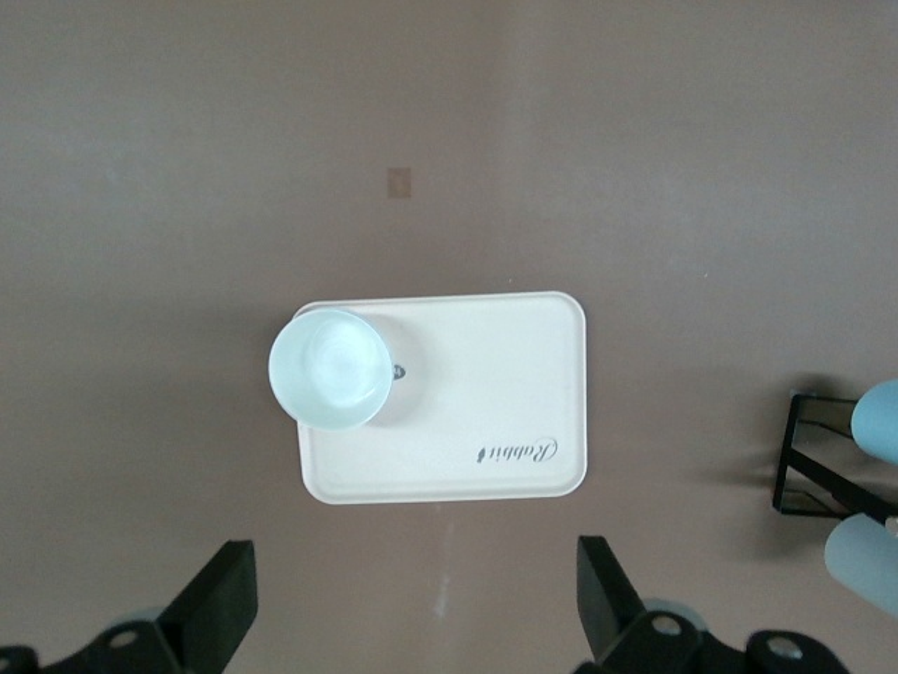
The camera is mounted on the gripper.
Q1. Determine how far the end effector tips are from the tray seen at (491, 395).
A) 41.6 centimetres
B) 85.4 centimetres
A1. A)

